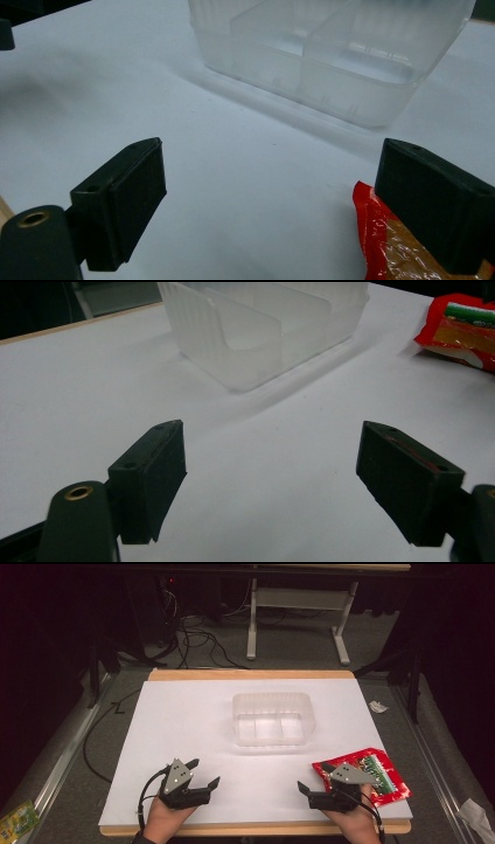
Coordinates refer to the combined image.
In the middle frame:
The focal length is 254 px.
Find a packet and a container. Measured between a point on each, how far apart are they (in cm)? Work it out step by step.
Packet: at (461, 331), depth ~ 31.5 cm
Container: at (263, 329), depth ~ 25.8 cm
Offset across the image ~ 25.3 cm
Depth offset = 31.5 - 25.8 = 5.7 cm
Total distance = sqrt(offset across the image**2 + depth offset**2) = sqrt(25.3**2 + 5.7**2) = 25.9 cm
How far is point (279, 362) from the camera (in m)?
0.263
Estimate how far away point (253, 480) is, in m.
0.189
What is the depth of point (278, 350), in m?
0.249
